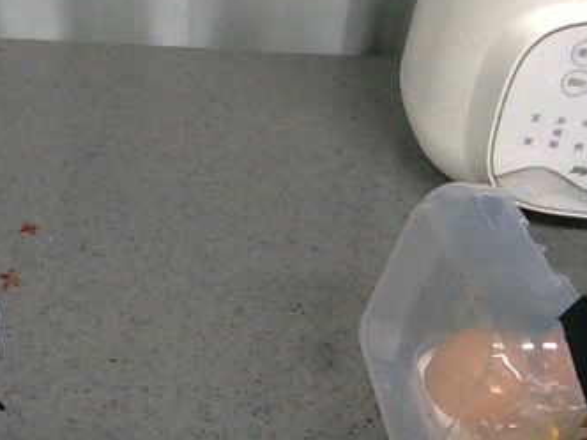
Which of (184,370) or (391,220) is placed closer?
(184,370)

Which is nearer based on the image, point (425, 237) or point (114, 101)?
point (425, 237)

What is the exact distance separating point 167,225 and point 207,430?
0.153m

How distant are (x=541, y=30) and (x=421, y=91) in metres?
0.106

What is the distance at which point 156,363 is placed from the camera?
0.353 m

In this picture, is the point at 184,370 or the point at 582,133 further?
the point at 582,133

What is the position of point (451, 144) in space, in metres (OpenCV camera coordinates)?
(0.102, -0.050, 0.470)

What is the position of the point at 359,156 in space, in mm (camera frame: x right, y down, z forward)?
(49, -49, 537)

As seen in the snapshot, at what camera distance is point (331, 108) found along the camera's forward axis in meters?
0.605

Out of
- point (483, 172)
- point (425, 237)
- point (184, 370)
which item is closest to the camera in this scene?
point (425, 237)

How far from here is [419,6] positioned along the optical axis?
49.9 centimetres

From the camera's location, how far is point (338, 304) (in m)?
0.403

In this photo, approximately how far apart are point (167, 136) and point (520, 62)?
0.259m

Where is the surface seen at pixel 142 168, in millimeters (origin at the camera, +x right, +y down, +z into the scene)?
(-107, -36, 490)

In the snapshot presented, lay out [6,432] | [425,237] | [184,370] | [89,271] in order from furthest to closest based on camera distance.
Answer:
[89,271], [184,370], [6,432], [425,237]

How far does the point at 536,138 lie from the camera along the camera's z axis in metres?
0.431

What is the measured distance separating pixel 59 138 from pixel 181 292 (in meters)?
0.190

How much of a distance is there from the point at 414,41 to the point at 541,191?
0.139 meters

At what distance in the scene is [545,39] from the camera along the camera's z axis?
396mm

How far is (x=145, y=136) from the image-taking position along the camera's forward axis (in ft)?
1.734

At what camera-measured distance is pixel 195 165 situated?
50.2 centimetres

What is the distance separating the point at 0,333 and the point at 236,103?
304 millimetres

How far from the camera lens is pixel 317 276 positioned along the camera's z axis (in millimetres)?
420
